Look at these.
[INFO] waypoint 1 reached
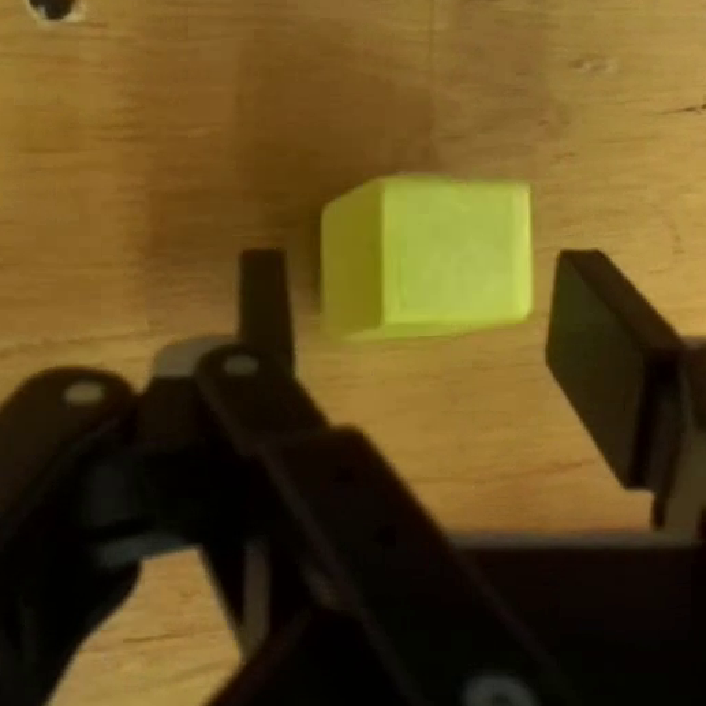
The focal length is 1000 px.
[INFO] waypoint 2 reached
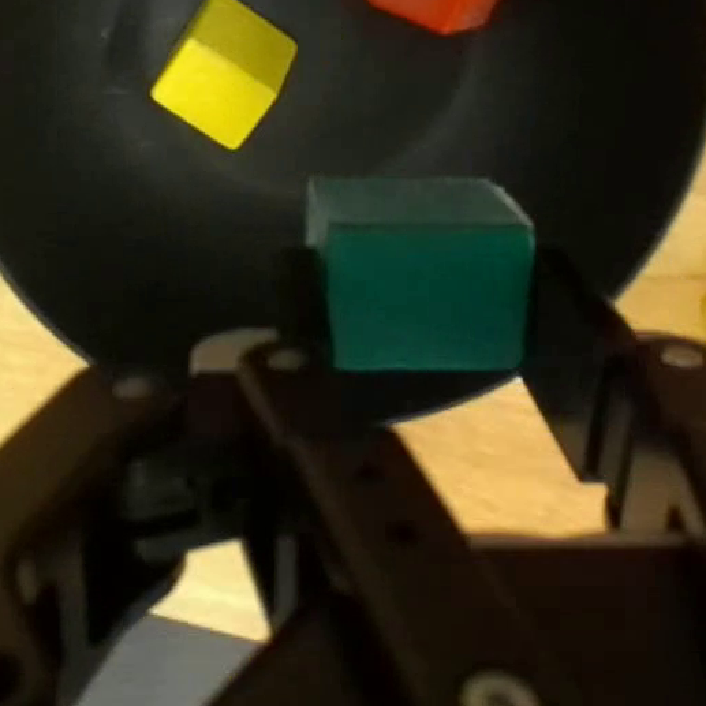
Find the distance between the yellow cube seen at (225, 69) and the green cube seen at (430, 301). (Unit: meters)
Around 0.117 m, point to point.
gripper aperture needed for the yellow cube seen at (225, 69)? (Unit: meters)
Somewhere near 0.029 m.
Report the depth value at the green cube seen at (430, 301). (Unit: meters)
Maybe 0.157 m.
